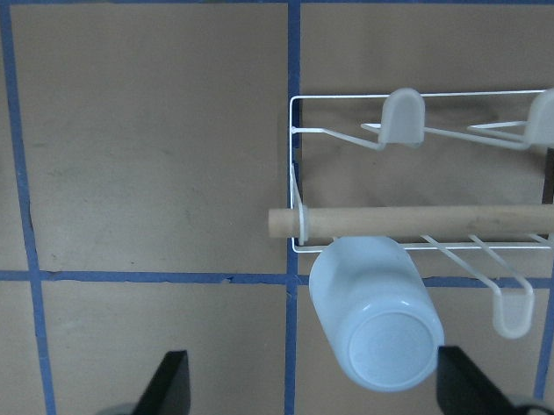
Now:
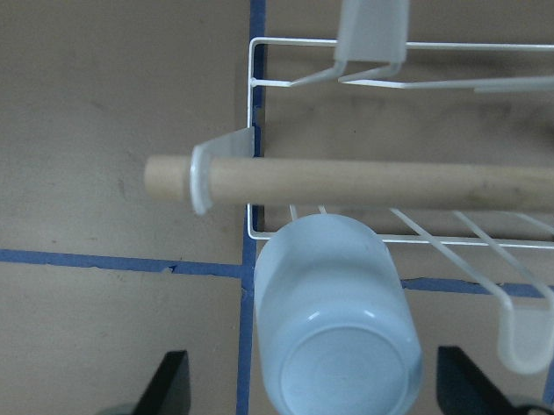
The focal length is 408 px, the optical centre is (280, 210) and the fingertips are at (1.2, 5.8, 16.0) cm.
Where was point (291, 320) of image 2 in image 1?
[353, 311]
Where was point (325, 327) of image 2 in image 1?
[377, 313]
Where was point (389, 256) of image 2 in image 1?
[412, 262]
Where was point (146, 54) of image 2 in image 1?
[205, 111]
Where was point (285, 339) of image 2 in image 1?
[350, 324]
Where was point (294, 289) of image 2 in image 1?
[351, 290]
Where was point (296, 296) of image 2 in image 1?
[353, 294]
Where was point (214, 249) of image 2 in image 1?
[263, 262]
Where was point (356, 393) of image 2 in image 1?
[399, 357]
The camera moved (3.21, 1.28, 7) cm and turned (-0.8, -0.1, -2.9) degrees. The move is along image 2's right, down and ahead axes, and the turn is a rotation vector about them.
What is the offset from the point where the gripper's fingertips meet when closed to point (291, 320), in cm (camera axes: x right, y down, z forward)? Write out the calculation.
In image 1: (353, 311)
Lens distortion: small
With the camera's turn undone = (353, 311) rotated by (0.8, 0.1, 2.9) degrees = (348, 309)
Shift in x = 348 - 291 = 57 px
Pixels from centre = 348 - 280 = 68 px
Depth = (focal length × move right - pixels from centre × move ahead) / shift = (408 × 3.21 - 68 × 7) / 57 = (1309.68 - 476) / 57 = 833.68 / 57 = 14.6 cm
Right of the camera = (x - centre x) × depth / focal length = (291 - 280) × 14.6 / 408 = 0.4 cm
Down from the camera = (y - centre y) × depth / focal length = (320 - 210) × 14.6 / 408 = 3.9 cm
From the fingertips = (right, down, depth) - fingertips = (0.4, 3.9, 14.6) - (1.2, 5.8, 16.0) = (-0.8, -1.9, -1.4) cm
Between the fingers? no
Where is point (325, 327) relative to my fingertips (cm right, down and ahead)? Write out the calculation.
In image 1: (377, 313)
Lens distortion: small
With the camera's turn undone = (377, 313) rotated by (0.8, 0.1, 2.9) degrees = (372, 312)
Shift in x = 372 - 325 = 47 px
Pixels from centre = 372 - 280 = 92 px
Depth = (focal length × move right - pixels from centre × move ahead) / shift = (408 × 3.21 - 92 × 7) / 47 = (1309.68 - 644) / 47 = 665.68 / 47 = 14.2 cm
Right of the camera = (x - centre x) × depth / focal length = (325 - 280) × 14.2 / 408 = 1.6 cm
Down from the camera = (y - centre y) × depth / focal length = (327 - 210) × 14.2 / 408 = 4.1 cm
From the fingertips = (right, down, depth) - fingertips = (1.6, 4.1, 14.2) - (1.2, 5.8, 16.0) = (0.4, -1.7, -1.8) cm
Between the fingers? no
